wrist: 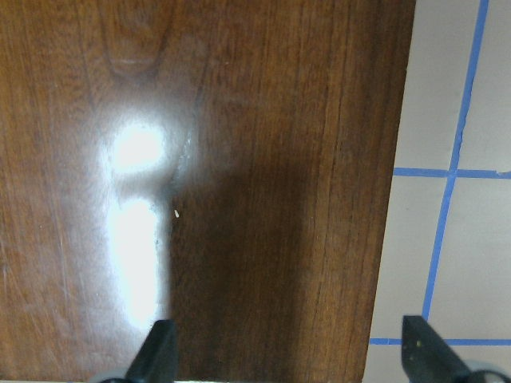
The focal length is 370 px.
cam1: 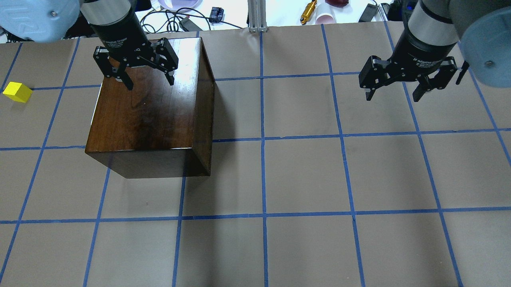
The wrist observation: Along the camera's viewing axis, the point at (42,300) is 24.0 centimeters out.
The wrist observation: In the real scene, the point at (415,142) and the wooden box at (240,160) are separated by 29.7 centimeters, point to point.
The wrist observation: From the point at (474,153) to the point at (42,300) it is 46.6 centimeters.
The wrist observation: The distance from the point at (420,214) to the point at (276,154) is 31.4 centimeters.
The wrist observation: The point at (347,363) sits 26.2 centimeters from the camera.
